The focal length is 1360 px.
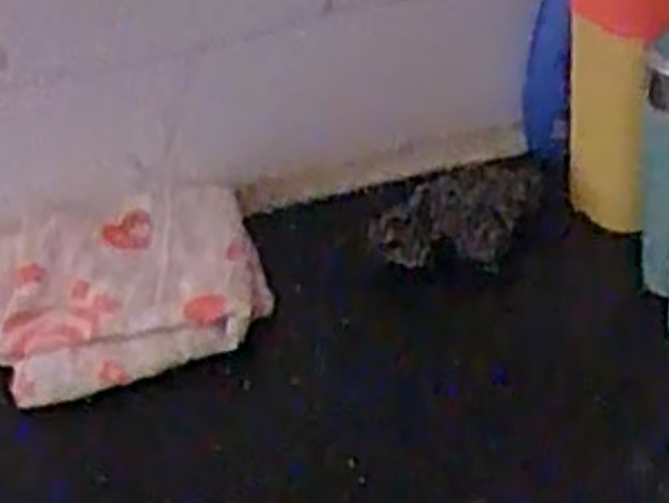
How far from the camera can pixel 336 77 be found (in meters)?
0.856

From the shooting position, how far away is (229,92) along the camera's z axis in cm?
83.9

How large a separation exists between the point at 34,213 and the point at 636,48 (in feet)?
1.195

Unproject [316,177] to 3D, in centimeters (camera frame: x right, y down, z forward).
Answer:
(-1.1, -4.7, 86.1)

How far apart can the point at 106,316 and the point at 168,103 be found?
0.472ft

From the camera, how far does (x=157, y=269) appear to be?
792 millimetres

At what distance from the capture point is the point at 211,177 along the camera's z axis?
2.812 feet

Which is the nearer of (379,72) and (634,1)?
(634,1)

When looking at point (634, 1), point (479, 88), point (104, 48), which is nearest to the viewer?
point (634, 1)

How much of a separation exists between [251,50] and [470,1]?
5.44 inches

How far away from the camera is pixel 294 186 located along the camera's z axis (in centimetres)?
86.2

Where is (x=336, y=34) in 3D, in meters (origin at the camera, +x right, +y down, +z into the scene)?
(0.001, -0.137, 0.851)

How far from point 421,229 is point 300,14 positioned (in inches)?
6.02

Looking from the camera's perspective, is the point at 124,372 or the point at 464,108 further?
the point at 464,108

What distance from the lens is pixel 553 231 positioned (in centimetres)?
82.4

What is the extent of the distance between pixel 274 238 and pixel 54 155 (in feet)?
0.475

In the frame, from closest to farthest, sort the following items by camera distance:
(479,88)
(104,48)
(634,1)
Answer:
(634,1) → (104,48) → (479,88)

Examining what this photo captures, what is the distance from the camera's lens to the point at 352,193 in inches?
33.87

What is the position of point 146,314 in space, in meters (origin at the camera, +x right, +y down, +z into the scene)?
(-0.105, 0.035, 0.762)

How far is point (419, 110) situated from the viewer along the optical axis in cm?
94.5

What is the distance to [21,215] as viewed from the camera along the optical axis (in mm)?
816

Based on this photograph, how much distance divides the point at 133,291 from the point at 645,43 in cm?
31.8
